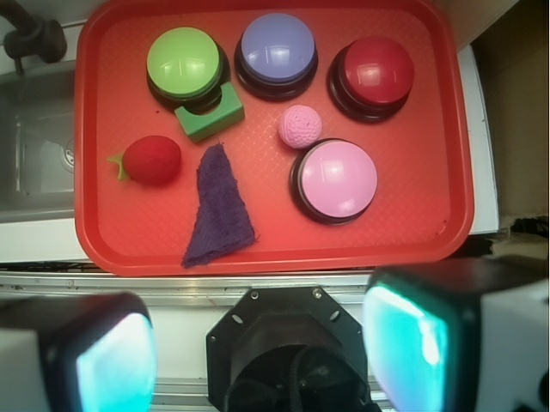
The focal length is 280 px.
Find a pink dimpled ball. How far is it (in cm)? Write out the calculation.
Position in the image: (301, 124)
Edge pixels: (278, 126), (321, 126)
Apparent size = 321 - 278 = 43 px
True size ≈ 4.1 cm
Depth = focal length × true size / apparent size = 280 × 4.1 / 43 = 26.7 cm
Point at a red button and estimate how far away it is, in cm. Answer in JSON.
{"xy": [379, 69], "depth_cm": 26.5}
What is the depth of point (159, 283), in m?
0.285
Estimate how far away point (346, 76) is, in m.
0.266
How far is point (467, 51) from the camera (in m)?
0.295
